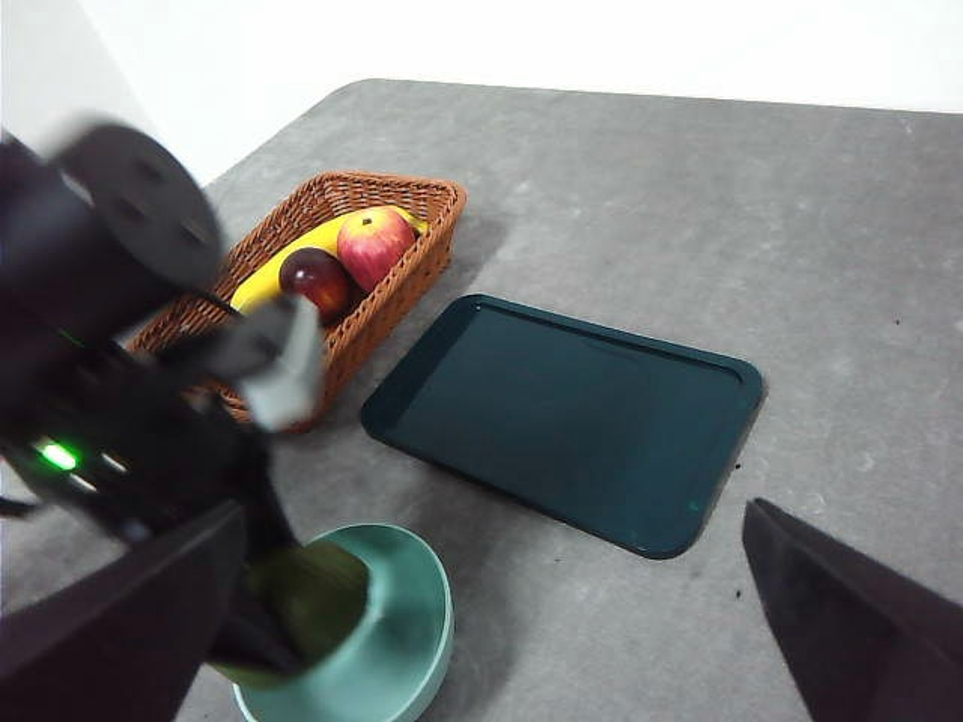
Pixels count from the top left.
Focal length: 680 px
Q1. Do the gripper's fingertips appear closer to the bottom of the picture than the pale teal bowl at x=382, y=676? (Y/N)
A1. N.

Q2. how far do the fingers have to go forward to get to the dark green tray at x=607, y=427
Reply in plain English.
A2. That'd be 321 mm.

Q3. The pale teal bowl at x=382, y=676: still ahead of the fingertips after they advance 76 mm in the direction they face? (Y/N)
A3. Y

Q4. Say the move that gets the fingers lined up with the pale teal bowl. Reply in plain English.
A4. Needs 63 mm left and 232 mm down to point at the pale teal bowl.

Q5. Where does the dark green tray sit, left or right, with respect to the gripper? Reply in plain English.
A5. I'd say right.

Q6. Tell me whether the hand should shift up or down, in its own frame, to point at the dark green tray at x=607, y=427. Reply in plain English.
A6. To aim directly at the dark green tray at x=607, y=427, the end effector must shift, in its own frame, down.

